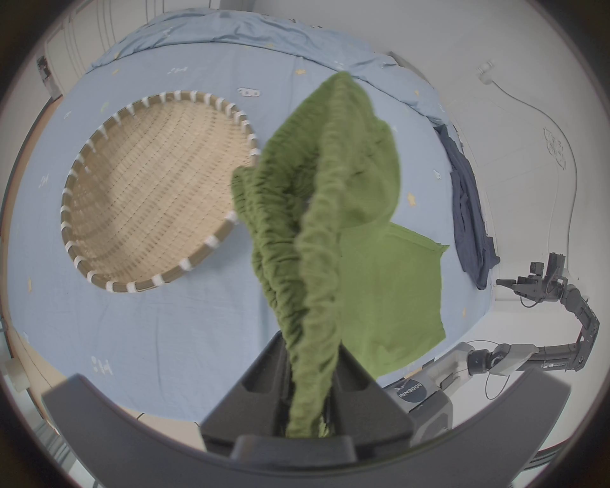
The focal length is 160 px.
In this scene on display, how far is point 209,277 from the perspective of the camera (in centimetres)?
19.9

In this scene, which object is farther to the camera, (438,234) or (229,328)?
(438,234)

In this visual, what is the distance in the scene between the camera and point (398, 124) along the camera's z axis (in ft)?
1.358

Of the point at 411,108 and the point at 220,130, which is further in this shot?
the point at 411,108

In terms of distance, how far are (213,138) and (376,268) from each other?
33.3cm

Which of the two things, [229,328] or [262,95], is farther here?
[262,95]

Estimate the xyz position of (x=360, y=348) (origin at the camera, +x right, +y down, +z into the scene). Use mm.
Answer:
(87, 163, 224)

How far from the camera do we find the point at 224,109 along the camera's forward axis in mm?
177

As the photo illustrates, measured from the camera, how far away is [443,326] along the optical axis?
327 mm

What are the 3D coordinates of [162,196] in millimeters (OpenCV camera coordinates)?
(-208, -70, 188)

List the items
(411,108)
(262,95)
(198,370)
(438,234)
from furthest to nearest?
(411,108), (438,234), (262,95), (198,370)

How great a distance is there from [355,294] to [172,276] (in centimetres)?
23.0

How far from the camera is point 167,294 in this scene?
0.576ft

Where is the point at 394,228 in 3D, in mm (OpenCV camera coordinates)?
(171, -29, 292)

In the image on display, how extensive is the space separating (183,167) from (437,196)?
640 mm

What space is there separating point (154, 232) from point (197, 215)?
6.6cm

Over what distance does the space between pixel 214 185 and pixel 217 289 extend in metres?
0.147

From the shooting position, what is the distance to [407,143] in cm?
40.7

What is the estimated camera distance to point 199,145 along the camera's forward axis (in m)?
0.208

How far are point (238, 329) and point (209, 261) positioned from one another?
99mm

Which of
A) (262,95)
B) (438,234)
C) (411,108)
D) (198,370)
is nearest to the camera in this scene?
(198,370)

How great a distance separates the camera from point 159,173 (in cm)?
18.7

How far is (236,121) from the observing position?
18.3 centimetres
